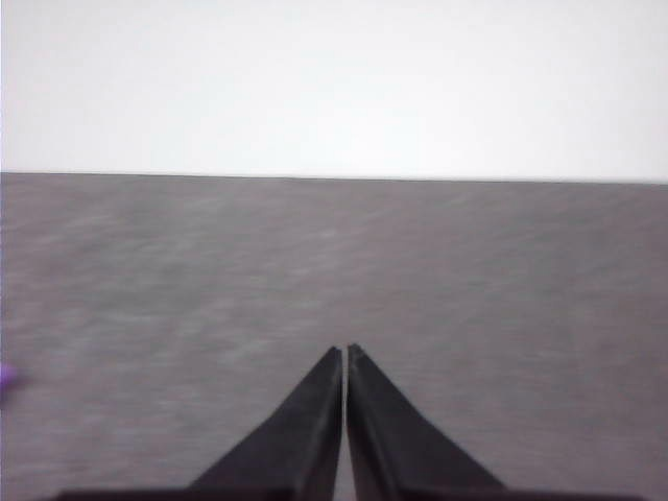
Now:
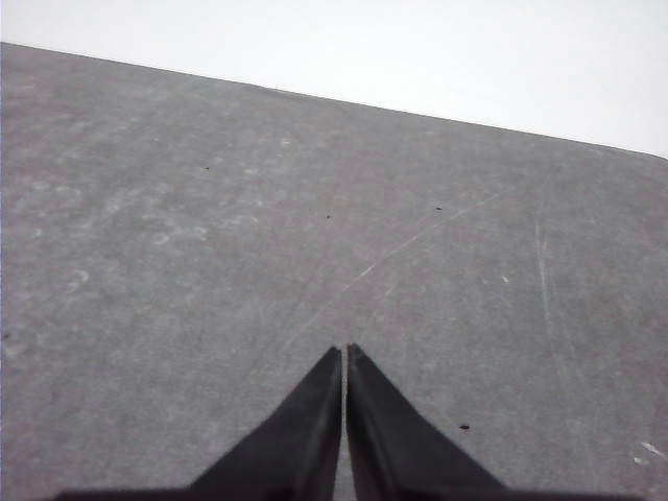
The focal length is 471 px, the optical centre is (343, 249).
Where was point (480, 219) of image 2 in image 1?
[522, 288]
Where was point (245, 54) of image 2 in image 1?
[284, 152]
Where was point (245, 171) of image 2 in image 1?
[300, 271]
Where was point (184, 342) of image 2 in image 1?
hidden
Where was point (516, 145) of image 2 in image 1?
[548, 198]
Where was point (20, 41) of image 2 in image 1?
[90, 169]
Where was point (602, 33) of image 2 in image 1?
[616, 82]
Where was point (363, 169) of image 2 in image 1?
[405, 250]
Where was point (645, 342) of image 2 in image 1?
out of view
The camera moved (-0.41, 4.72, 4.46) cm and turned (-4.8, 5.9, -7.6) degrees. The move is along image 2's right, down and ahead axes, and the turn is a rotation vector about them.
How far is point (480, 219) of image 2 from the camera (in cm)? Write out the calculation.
Same point in image 1: (522, 288)
Lens distortion: small
Without the rotation = (522, 288) rotated by (4.8, -5.9, 7.6) degrees = (464, 267)
Parallax in y = 267 - 219 = 48 px
Pixels from centre = 267 - 249 = 18 px
Depth = (focal length * move down - pixels from centre * move ahead) / parallax = (471 * 4.72 - 18 * 4.46) / 48 = (2223.12 - 80.28) / 48 = 2142.84 / 48 = 44.6 cm
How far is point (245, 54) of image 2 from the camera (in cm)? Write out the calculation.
Same point in image 1: (284, 152)
Lens distortion: small
Without the rotation = (284, 152) rotated by (4.8, -5.9, 7.6) degrees = (249, 97)
Parallax in y = 97 - 54 = 43 px
Pixels from centre = 97 - 249 = -152 px
Depth = (focal length * move down - pixels from centre * move ahead) / parallax = (471 * 4.72 - (-152) * 4.46) / 43 = (2223.12 - (-677.92)) / 43 = 2901.04 / 43 = 67.5 cm
